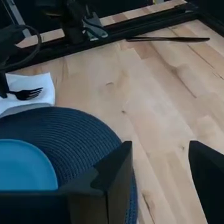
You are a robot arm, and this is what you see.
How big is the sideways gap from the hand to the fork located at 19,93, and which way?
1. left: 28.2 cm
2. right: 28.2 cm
1
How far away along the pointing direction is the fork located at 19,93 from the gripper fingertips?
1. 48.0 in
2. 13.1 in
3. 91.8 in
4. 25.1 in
2
